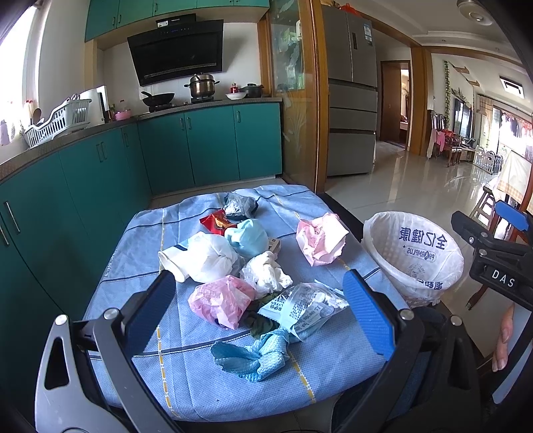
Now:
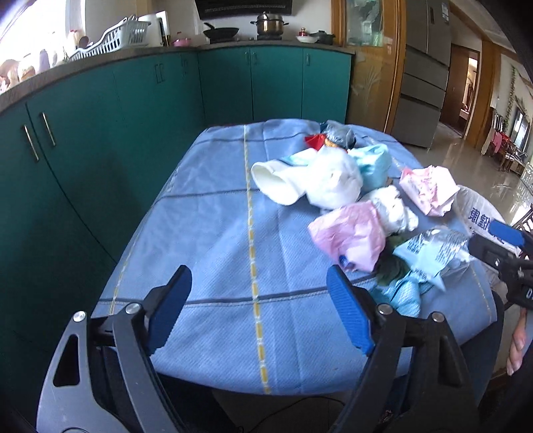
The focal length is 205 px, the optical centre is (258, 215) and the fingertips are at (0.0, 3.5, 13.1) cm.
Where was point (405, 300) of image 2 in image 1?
[268, 350]
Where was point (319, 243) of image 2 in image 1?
[195, 312]
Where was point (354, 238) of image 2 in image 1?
[214, 307]
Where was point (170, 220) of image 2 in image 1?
[107, 299]
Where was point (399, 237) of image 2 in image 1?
[271, 296]
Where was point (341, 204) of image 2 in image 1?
[212, 279]
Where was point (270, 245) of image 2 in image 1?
[171, 314]
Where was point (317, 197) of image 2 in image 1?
[195, 276]
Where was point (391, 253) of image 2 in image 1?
[257, 312]
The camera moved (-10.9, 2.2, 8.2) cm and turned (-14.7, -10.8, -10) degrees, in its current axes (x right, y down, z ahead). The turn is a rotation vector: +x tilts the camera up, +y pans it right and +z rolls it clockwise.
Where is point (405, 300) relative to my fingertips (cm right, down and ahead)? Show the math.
In image 1: (268, 350)
Lens distortion: too large to triangulate
Depth ≈ 14.5 cm
Right of the camera ≈ 14.1 cm
Down from the camera ≈ 8.2 cm
From the fingertips = (right, down, depth) - fingertips = (14.1, 8.2, 14.5) - (0.0, 3.5, 13.1) = (14.1, 4.7, 1.4) cm
If I closed now, would that point be between the fingertips? no
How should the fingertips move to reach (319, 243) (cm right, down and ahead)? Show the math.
In image 1: (195, 312)
Lens distortion: too large to triangulate
Depth ≈ 19.3 cm
Right of the camera ≈ 6.0 cm
Down from the camera ≈ 2.8 cm
From the fingertips = (right, down, depth) - fingertips = (6.0, 2.8, 19.3) - (0.0, 3.5, 13.1) = (6.0, -0.7, 6.2) cm
If I closed now, would that point be between the fingertips? no
